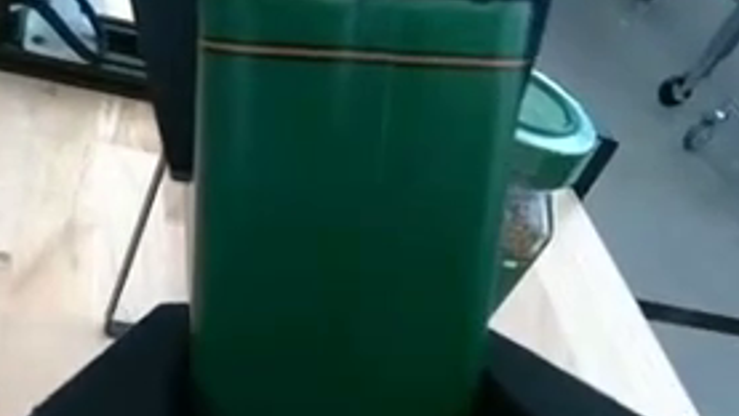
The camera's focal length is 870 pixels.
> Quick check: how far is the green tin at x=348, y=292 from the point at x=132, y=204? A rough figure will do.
460 millimeters
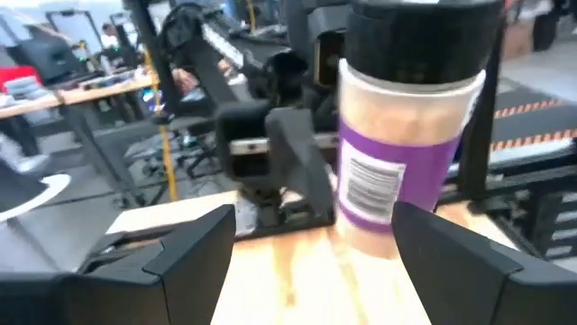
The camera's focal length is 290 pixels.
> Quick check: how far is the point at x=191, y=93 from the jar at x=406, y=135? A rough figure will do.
891 millimeters
